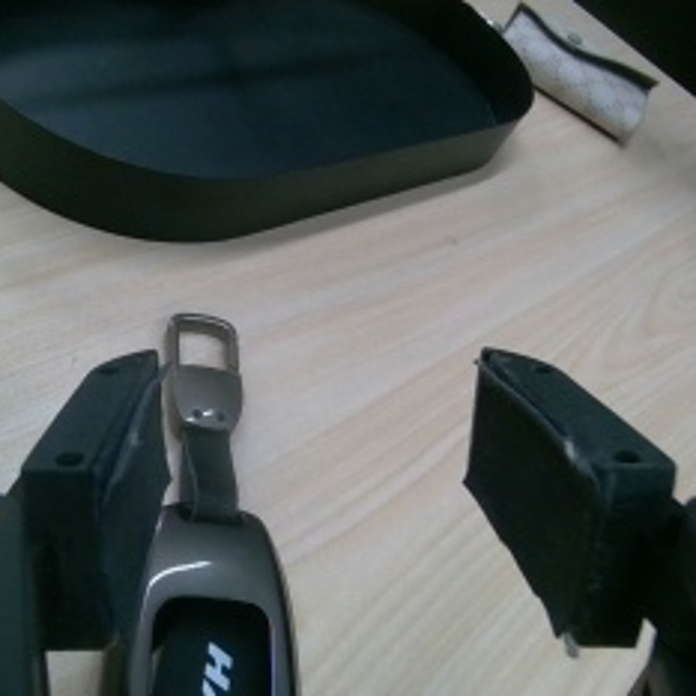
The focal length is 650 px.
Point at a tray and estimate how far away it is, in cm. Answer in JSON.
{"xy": [192, 120], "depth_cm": 26.2}
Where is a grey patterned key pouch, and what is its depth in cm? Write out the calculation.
Position in the image: (580, 79)
Endpoints: (558, 100), (585, 53)
Size in pixels = sqrt((585 - 558)^2 + (100 - 53)^2) = 54 px
Actual size ≈ 3.5 cm
Distance = focal length * actual size / size in pixels = 650 * 3.5 / 54 = 42.1 cm
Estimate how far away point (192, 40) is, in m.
0.29
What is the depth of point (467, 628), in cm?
17.5
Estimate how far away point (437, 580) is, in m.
0.18
